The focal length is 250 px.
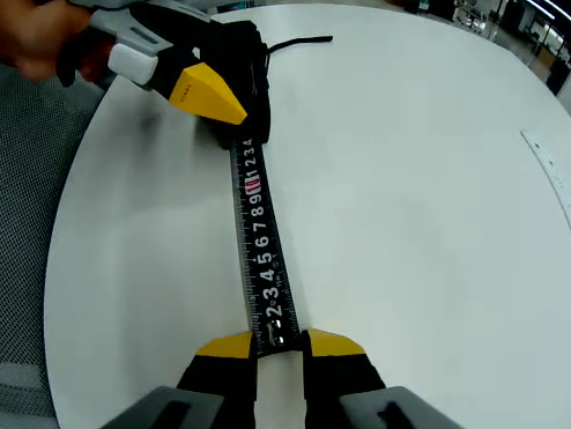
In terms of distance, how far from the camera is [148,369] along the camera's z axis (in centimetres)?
11.1

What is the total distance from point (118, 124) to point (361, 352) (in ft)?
0.98

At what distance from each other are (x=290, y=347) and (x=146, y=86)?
0.17 m

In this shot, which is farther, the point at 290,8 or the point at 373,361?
the point at 290,8

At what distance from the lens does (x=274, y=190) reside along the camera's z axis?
0.17 meters

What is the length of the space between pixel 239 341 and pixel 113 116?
28.6 cm

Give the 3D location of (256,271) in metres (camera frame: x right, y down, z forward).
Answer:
(-0.015, 0.029, 0.123)

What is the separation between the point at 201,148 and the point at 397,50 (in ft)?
1.04

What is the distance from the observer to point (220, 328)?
0.12 m

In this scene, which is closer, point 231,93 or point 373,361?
point 373,361

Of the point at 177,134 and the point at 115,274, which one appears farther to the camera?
the point at 177,134

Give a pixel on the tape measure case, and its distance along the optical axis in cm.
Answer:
(242, 57), 13.2 cm

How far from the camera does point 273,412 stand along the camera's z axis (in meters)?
0.10

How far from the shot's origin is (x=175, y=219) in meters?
0.16

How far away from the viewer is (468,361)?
0.345 ft

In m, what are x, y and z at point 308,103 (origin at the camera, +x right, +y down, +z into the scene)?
(0.021, -0.102, 0.208)

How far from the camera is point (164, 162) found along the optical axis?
0.18 meters

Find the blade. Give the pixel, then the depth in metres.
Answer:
[257, 236], 0.131 metres

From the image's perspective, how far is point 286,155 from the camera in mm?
179
